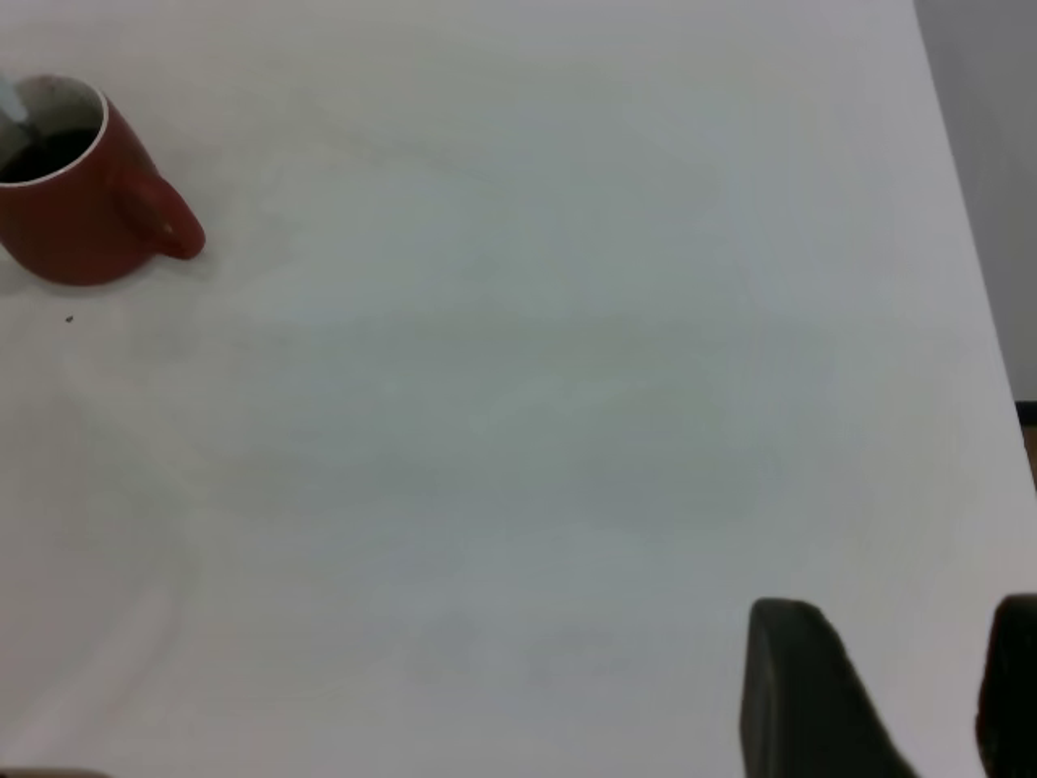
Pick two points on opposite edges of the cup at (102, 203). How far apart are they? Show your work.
Physical size ≈ 10.8 cm
Edges: (102, 94), (102, 282)
Size in pixels = 282 - 94 = 188 px
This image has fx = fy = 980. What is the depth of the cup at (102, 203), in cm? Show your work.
Depth = focal length · physical size / size in pixels = 980 · 10.8 / 188 = 56.3 cm
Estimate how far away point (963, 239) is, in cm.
59.0
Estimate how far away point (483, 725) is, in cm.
45.6
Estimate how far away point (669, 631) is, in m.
0.477
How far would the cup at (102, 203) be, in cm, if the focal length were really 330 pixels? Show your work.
Depth = focal length · physical size / size in pixels = 330 · 10.8 / 188 = 19.0 cm
